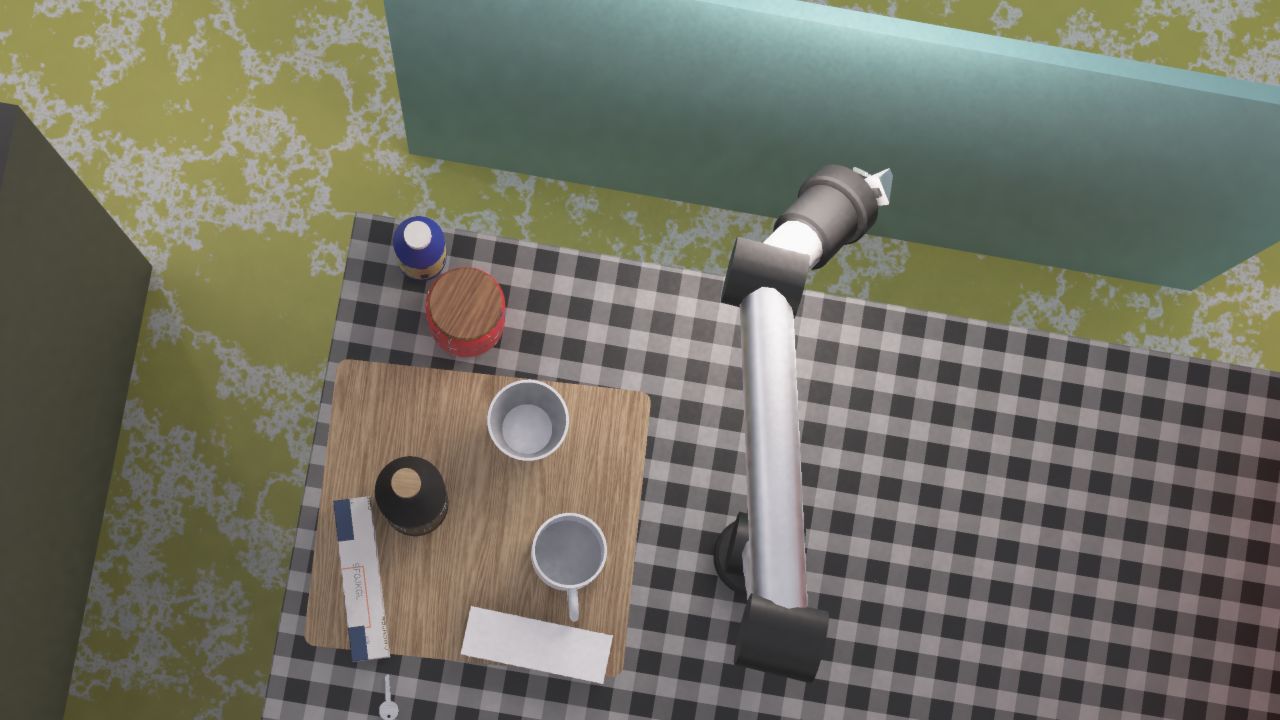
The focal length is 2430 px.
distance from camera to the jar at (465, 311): 9ft
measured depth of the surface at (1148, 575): 9ft
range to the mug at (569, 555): 9ft
